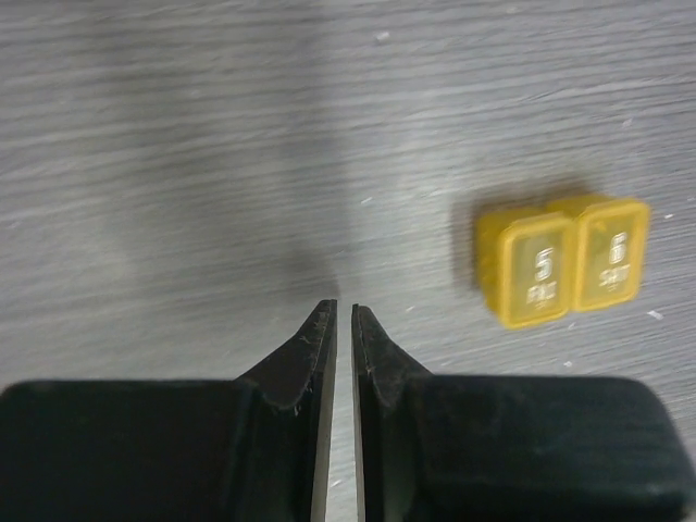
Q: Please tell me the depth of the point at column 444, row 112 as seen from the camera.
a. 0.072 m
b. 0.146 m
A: b. 0.146 m
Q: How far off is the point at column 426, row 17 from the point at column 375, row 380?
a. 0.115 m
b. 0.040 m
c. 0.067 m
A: a. 0.115 m
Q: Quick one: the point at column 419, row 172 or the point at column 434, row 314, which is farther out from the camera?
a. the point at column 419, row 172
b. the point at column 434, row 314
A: b. the point at column 434, row 314
